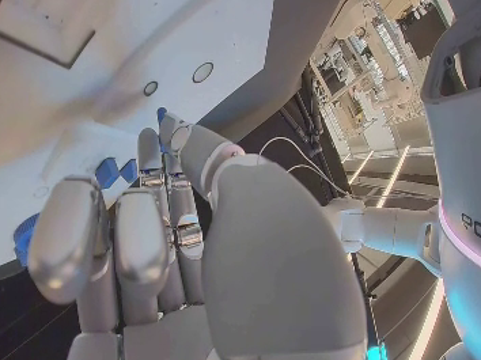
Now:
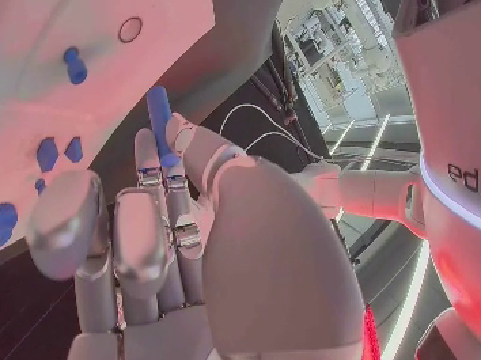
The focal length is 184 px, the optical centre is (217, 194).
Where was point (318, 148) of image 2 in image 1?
[339, 179]
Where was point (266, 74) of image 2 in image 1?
[294, 106]
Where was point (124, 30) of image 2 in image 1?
[198, 72]
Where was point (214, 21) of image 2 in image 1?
[263, 65]
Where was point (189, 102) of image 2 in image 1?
[227, 131]
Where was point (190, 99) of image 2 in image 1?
[228, 128]
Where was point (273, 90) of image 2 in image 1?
[300, 122]
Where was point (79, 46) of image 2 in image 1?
[159, 82]
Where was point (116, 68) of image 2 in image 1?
[181, 103]
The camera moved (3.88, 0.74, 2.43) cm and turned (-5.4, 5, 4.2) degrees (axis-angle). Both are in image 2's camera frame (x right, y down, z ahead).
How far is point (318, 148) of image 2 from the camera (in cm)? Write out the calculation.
In image 1: (339, 179)
Lens distortion: too large to triangulate
Depth: about 133.1 cm
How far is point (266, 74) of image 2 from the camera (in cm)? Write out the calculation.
In image 1: (294, 106)
Lens distortion: too large to triangulate
Depth: about 65.1 cm
